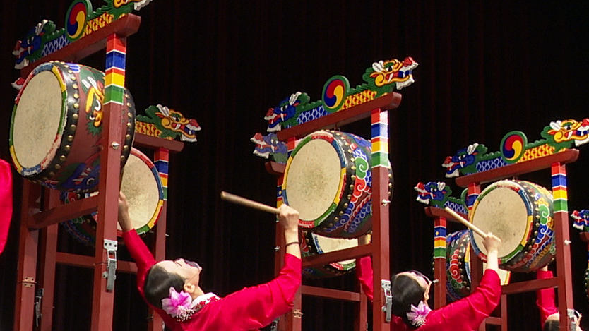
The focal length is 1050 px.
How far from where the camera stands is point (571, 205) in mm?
9045

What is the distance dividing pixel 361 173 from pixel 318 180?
0.68 ft

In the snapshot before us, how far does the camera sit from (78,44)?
157 inches

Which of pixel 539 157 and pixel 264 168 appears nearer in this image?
pixel 539 157

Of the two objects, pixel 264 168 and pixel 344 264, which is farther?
pixel 264 168

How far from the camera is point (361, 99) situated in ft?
15.5

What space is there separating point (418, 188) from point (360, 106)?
1.67 m

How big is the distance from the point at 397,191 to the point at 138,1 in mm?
4443

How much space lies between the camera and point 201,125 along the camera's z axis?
682 centimetres

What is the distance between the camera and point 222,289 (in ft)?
21.4

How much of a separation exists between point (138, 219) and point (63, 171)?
1.11 m

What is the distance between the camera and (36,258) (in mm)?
4311

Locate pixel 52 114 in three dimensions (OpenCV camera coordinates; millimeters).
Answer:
(-852, -177, 3755)

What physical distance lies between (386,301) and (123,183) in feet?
4.44

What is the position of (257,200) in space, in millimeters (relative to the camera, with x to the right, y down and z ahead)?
(-244, 230, 6950)

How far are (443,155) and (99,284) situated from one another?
5.01 metres

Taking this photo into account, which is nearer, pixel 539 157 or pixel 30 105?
pixel 30 105

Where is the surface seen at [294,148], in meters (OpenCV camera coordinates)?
(0.00, -0.08, 5.04)

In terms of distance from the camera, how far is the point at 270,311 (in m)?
3.89

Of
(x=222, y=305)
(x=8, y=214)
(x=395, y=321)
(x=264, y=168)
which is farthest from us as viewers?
(x=264, y=168)

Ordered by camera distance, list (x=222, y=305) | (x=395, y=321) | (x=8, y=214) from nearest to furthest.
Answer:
(x=8, y=214)
(x=222, y=305)
(x=395, y=321)

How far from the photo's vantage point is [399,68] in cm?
456

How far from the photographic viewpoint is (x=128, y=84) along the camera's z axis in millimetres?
6534
